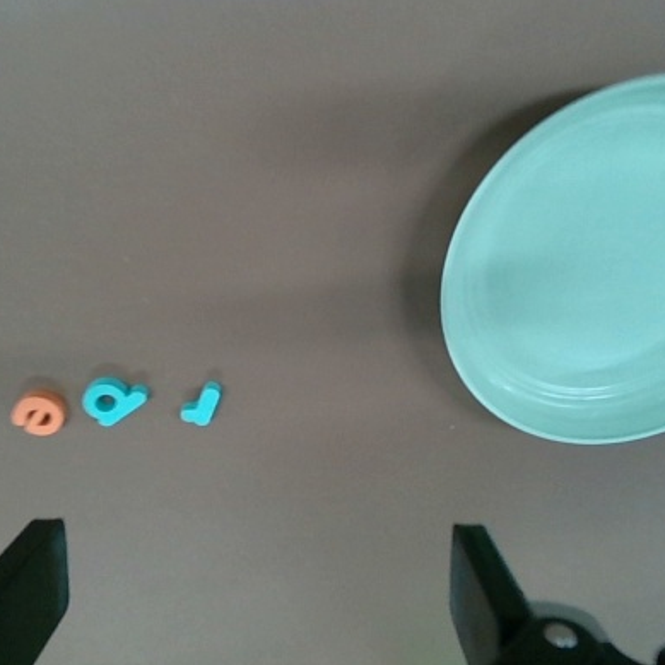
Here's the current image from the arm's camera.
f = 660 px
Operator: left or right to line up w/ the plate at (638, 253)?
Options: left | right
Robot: right
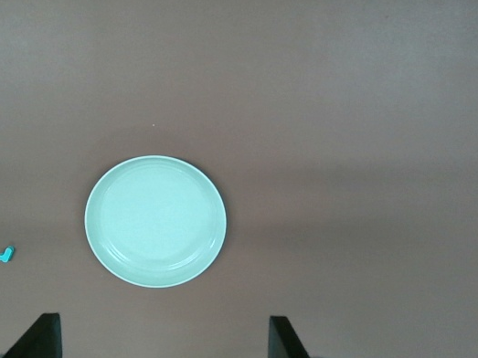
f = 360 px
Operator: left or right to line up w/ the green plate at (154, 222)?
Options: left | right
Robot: left
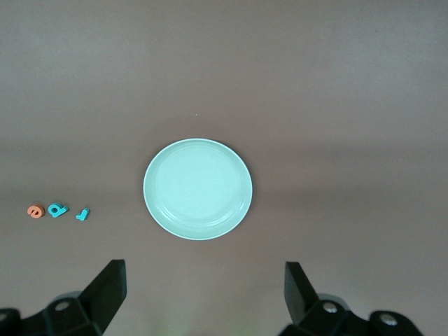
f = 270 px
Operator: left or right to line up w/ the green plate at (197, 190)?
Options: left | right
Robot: left
